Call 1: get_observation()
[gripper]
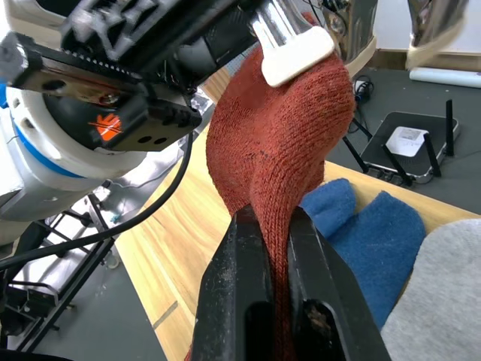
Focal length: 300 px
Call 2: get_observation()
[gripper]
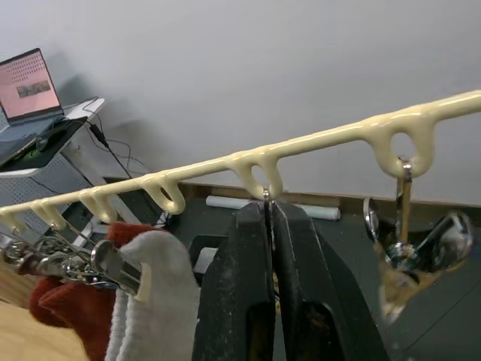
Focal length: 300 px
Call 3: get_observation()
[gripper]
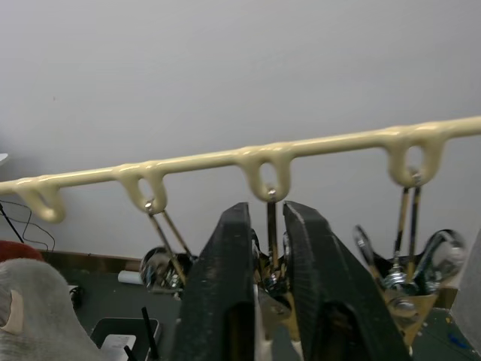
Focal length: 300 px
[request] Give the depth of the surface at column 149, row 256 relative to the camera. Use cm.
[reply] It's roughly 18.6 centimetres from the lens.
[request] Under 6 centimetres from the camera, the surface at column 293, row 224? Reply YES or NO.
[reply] NO
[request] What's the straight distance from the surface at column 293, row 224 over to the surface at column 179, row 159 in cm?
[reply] My estimate is 5.7 centimetres.
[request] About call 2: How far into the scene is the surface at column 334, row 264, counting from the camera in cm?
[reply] Close to 6.8 centimetres.
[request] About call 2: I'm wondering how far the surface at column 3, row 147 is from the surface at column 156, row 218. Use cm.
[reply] Just about 65.9 centimetres.
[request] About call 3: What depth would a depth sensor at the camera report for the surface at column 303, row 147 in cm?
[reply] The depth is 11.1 centimetres.
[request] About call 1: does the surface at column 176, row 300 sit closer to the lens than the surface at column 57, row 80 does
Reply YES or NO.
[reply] NO
